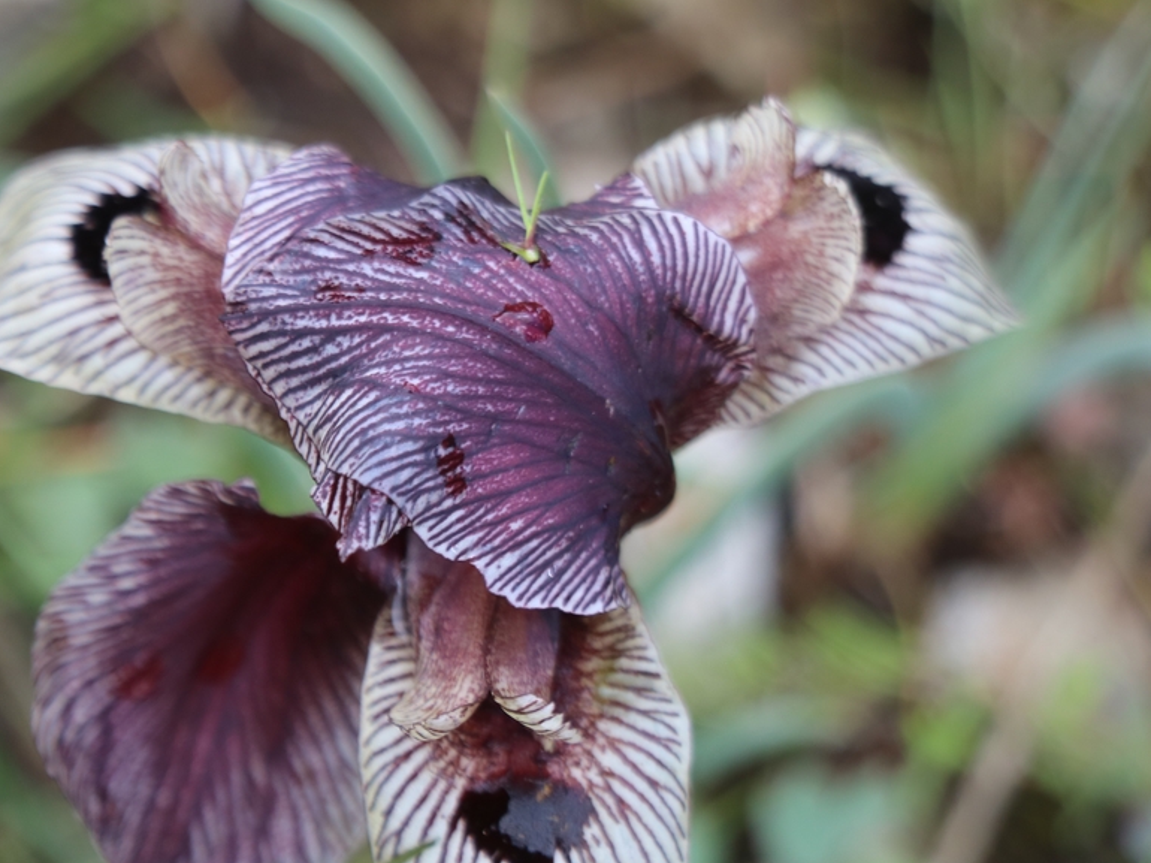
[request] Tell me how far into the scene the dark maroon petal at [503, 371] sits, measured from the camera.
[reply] 5.8 inches
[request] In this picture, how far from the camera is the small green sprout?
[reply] 6.0 inches
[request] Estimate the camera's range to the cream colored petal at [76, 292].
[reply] 6.9 inches
